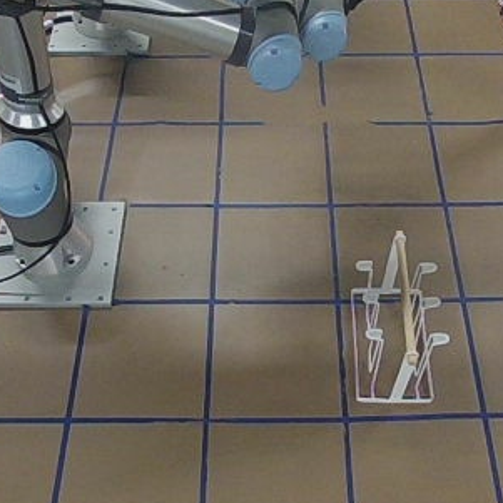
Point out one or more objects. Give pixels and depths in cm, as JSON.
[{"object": "white wire cup rack", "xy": [393, 343], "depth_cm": 113.2}]
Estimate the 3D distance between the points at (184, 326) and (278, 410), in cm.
24.2
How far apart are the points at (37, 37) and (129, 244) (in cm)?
41.9
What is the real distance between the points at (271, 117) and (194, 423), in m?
0.768
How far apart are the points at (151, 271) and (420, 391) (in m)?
0.567
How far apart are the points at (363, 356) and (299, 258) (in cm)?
25.0
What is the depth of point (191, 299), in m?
1.184
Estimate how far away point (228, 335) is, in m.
1.147
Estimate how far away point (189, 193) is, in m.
1.320
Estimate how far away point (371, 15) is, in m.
1.624
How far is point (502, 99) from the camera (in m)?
1.450
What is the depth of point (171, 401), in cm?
108.0
